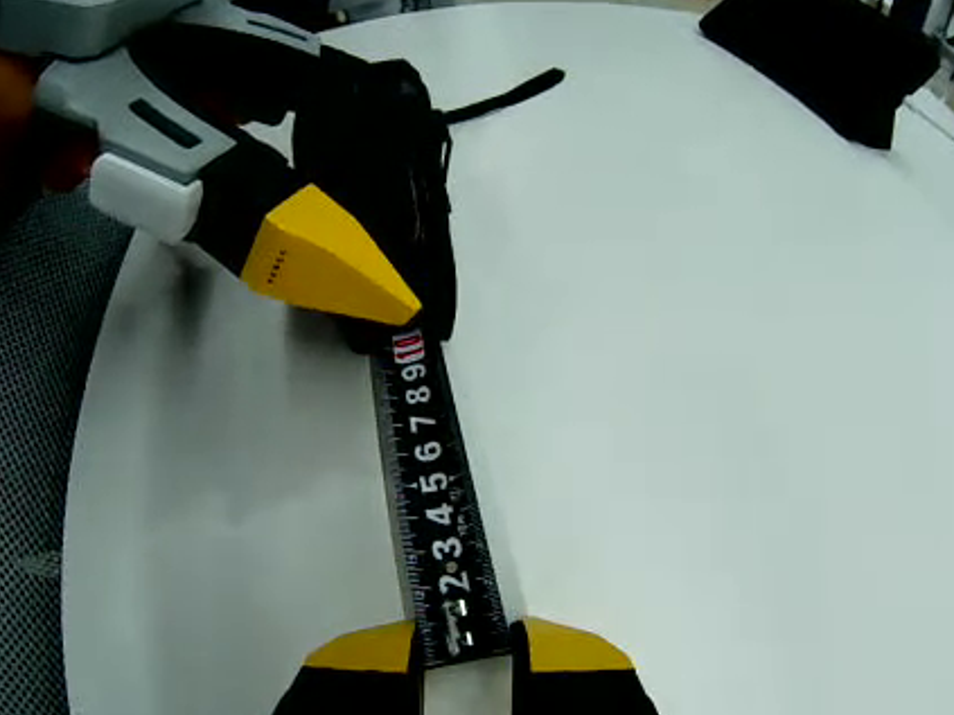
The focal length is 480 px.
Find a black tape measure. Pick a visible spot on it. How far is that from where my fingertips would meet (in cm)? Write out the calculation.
Where the fingertips would meet: pixel (481, 601), depth ≈ 12.5 cm
Black tape measure: pixel (443, 546), depth ≈ 11.3 cm
Forward = object depth - fingertip depth = 11.3 - 12.5 = -1.2 cm
Right of the fingertips ≈ -1.0 cm
Down from the fingertips ≈ -2.2 cm
Total distance = sqrt(forward^2 + right^2 + down^2) = sqrt((-1.2)^2 + (-1.0)^2 + (-2.2)^2) = 2.7 cm
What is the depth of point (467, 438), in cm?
15.7
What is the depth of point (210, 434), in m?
0.163
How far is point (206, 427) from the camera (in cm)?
16.4
